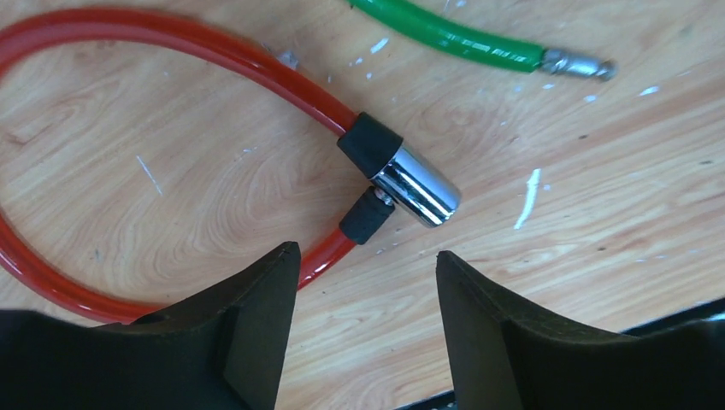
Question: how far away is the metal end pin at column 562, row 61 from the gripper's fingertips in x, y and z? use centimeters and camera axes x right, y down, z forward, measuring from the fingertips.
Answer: 8.2, -8.0, 0.5

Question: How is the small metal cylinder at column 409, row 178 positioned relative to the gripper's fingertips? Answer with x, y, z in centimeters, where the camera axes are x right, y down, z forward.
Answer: 1.8, -3.2, 1.2

